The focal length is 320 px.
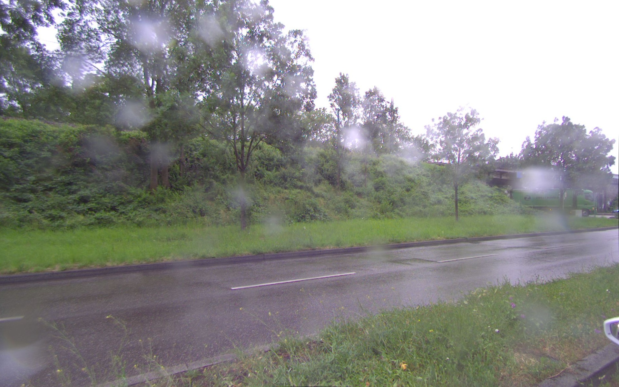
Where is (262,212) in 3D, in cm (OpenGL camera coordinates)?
(-263, -83, -1709)

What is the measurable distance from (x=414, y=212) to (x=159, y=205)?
16.5 meters

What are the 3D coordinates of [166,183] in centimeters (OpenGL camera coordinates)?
(-812, 69, -1767)

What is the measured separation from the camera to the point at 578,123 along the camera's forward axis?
2688 centimetres

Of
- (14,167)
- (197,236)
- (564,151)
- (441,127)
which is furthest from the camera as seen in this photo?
(564,151)

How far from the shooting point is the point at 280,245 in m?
10.2

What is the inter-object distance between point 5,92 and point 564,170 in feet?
121

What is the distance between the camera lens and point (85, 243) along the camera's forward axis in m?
9.21

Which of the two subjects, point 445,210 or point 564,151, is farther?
point 564,151

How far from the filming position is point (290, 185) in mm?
21285

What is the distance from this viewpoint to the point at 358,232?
41.9 feet

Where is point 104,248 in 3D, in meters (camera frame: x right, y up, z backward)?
(-5.31, -1.29, -8.11)

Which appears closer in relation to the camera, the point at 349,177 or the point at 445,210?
the point at 445,210

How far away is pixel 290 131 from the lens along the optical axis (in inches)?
487

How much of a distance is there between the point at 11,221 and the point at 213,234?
746 cm

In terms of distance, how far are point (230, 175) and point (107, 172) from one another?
6.51 meters

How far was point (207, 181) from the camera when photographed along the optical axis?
62.1ft

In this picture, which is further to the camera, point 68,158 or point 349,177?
point 349,177

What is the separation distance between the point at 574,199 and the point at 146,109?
54.0 m

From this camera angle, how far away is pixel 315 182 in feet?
77.4

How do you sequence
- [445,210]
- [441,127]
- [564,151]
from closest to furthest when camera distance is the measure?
[441,127], [445,210], [564,151]

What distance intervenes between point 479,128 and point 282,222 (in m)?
13.7

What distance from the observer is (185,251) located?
8.98m
